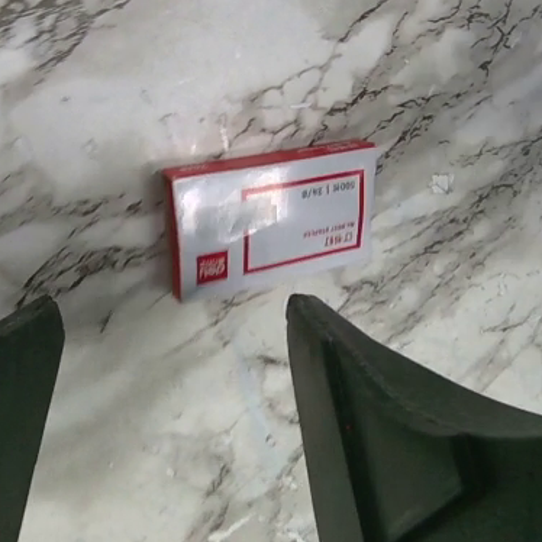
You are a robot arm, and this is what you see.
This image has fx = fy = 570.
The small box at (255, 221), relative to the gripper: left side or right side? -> right
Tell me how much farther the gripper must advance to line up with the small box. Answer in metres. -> ~0.028 metres
